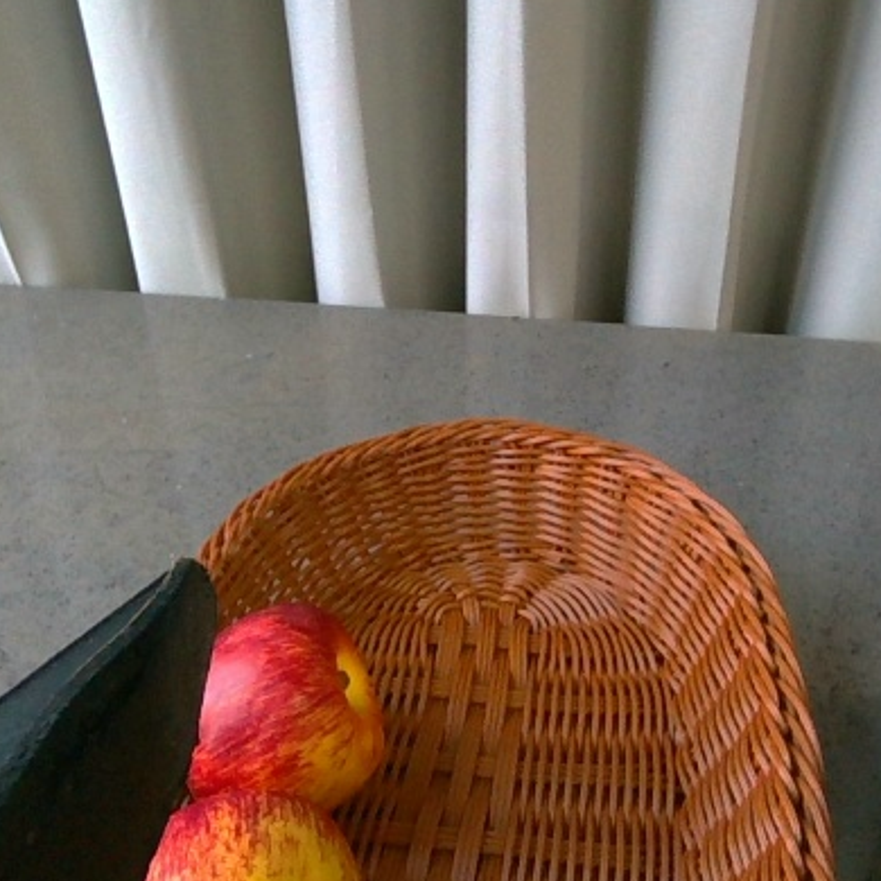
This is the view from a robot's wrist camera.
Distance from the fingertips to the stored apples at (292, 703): 20 cm.
